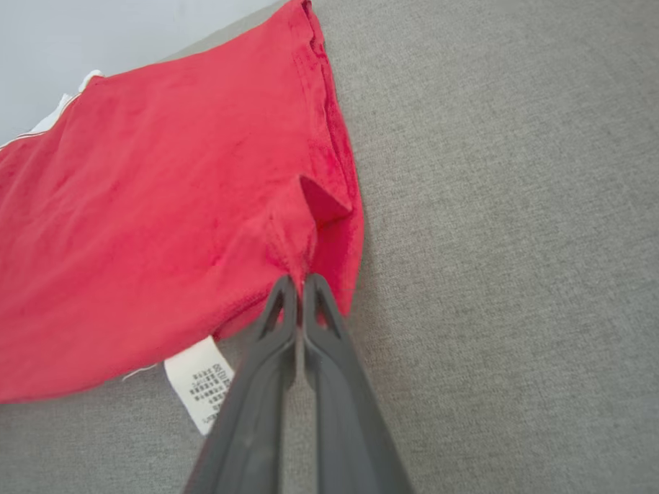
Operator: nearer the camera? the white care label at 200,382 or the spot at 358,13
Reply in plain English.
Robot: Going with the white care label at 200,382.
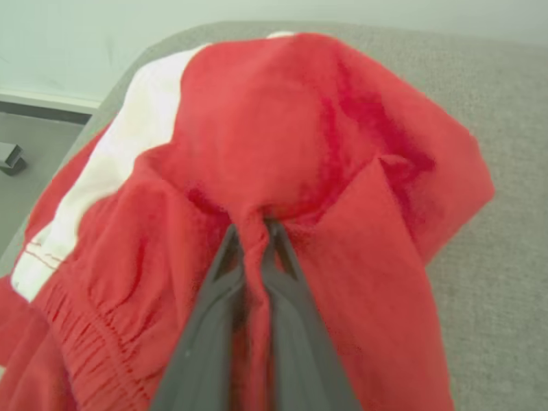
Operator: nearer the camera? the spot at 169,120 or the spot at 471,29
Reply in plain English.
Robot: Going with the spot at 169,120.
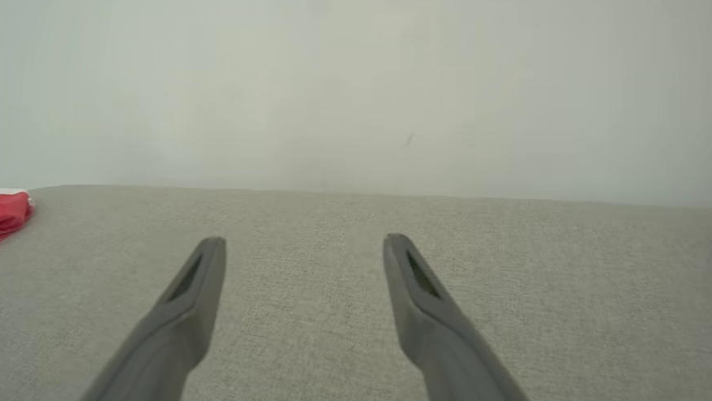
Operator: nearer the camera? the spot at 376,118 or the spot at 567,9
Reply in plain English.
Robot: Going with the spot at 567,9.
